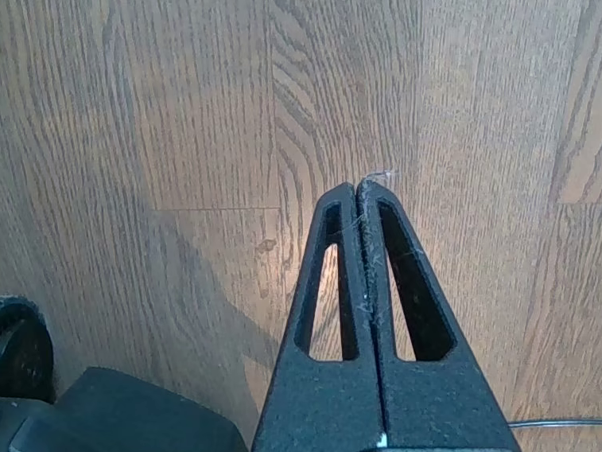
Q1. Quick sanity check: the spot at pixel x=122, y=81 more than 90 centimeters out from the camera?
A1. No.

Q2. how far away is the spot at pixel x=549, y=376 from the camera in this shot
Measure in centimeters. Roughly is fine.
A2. About 54 centimeters.

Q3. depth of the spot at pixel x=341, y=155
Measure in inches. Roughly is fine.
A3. About 18 inches.

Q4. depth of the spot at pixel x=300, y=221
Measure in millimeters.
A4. About 487 millimeters.

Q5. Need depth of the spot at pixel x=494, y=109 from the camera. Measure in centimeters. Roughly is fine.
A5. About 43 centimeters.

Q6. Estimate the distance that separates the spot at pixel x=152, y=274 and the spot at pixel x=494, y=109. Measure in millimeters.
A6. About 359 millimeters.

